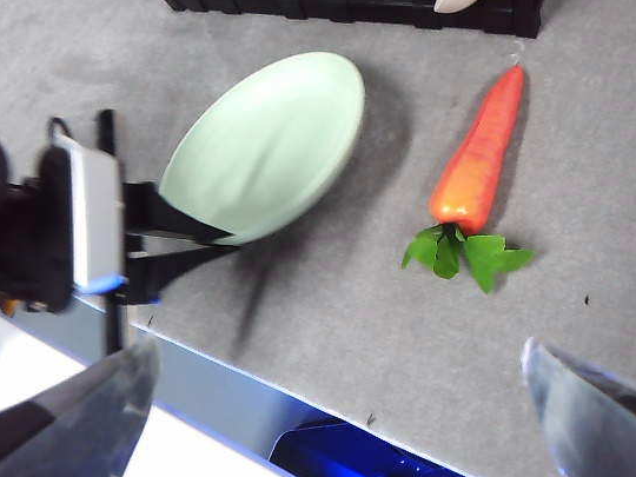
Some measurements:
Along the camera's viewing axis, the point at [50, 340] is 51.8 centimetres out.
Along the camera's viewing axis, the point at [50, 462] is 9.0 centimetres out.
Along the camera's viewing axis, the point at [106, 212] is 29.3 centimetres out.
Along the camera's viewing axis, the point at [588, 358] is 31.9 centimetres out.
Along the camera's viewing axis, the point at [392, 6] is 45.5 centimetres out.
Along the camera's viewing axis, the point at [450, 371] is 35.2 centimetres out.
